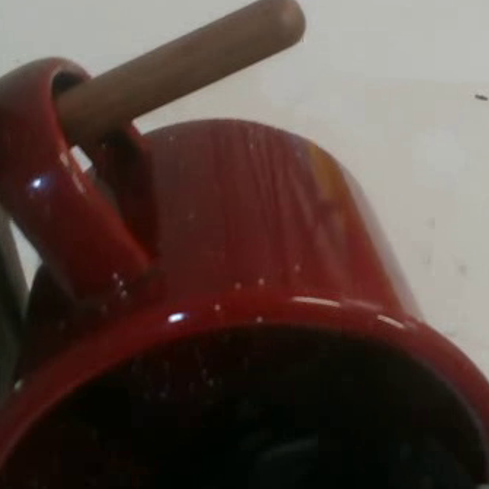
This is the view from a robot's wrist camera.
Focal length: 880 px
(1) Let me know the depth of the peg at pixel (180, 66). In centimetres, please.
Solution: 14.9cm
(2) How long is it, the peg at pixel (180, 66)? In centimetres, please.
Solution: 4.5cm
